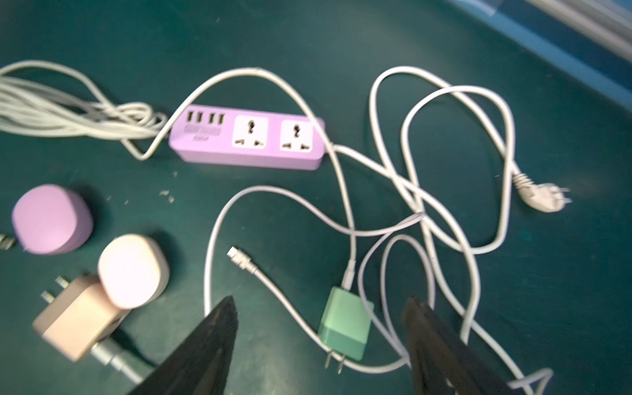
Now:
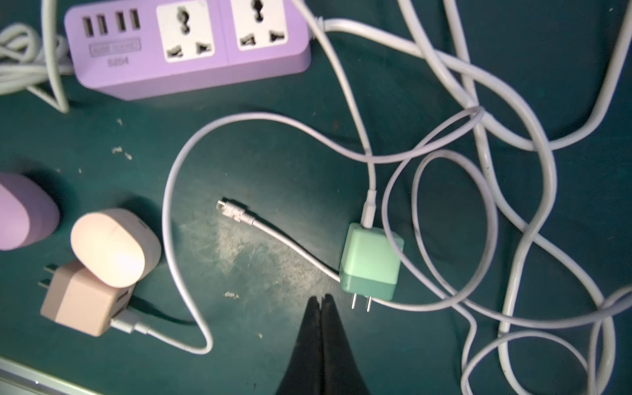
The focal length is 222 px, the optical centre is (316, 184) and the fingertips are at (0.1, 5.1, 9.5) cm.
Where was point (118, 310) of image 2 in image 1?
[104, 337]
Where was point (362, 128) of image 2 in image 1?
[350, 212]
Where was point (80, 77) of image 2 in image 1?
[171, 141]
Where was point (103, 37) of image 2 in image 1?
[197, 123]
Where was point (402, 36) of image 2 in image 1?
[378, 163]
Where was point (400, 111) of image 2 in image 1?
[375, 208]
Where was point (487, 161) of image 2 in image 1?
[433, 253]
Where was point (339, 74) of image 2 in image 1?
[338, 176]
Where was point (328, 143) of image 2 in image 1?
[324, 218]
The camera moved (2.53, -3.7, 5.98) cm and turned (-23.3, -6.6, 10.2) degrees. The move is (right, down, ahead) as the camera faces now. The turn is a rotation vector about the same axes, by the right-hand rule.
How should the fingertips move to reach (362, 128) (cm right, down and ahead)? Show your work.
Same point in image 1: (350, 212)
Lens distortion: small, but non-square pixels can throw off triangulation
Estimated depth ≈ 16.7 cm
Right of the camera ≈ 3.5 cm
Down from the camera ≈ -3.9 cm
Offset = (right, down, depth) − fingertips = (3.5, -3.9, 16.7) − (0.1, 5.1, 9.5) = (3.4, -9.0, 7.2) cm
Would the fingertips close on that exact spot? no
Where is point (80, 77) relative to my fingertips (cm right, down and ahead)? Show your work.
Same point in image 1: (171, 141)
Lens distortion: small
Corrected for the turn = (171, 141) rotated by (23.3, 6.6, -10.2) degrees = (173, 70)
Shift in x = 173 − 80 = 93 px
Pixels from centre = 173 − 316 = -143 px
Depth = (focal length × move right − pixels from centre × move ahead) / shift = (222 × 2.53 − (-143) × 5.98) / 93 = (561.66 − (-855.14)) / 93 = 1416.8 / 93 = 15.2 cm
Right of the camera ≈ -16.3 cm
Down from the camera ≈ -6.9 cm
Offset = (right, down, depth) − fingertips = (-16.3, -6.9, 15.2) − (0.1, 5.1, 9.5) = (-16.4, -12.0, 5.7) cm
Would the fingertips close on that exact spot? no
